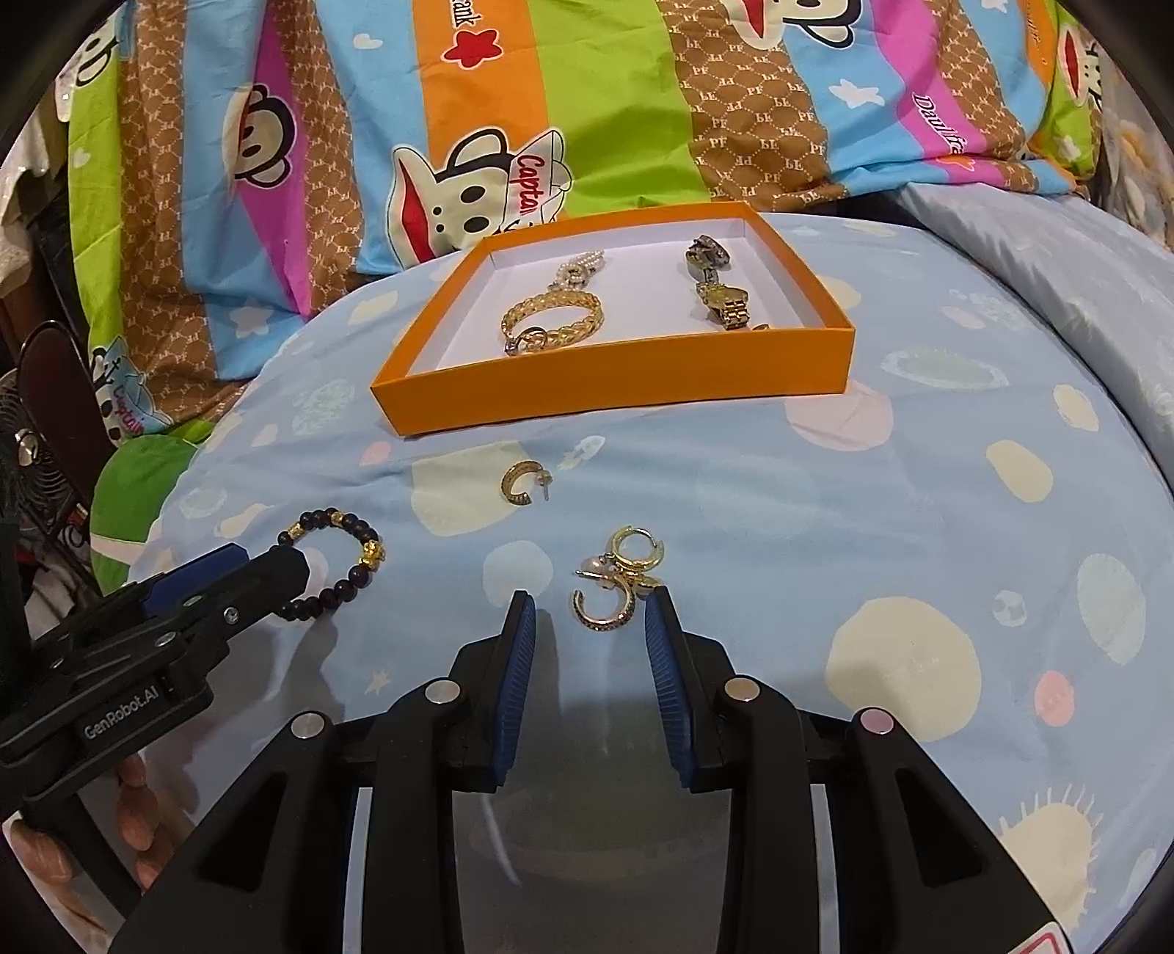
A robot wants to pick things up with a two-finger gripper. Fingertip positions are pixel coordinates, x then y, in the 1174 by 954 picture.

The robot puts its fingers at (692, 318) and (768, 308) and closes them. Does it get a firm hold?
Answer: Yes

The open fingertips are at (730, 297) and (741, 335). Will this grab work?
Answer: No

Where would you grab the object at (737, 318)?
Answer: [[693, 318], [759, 300]]

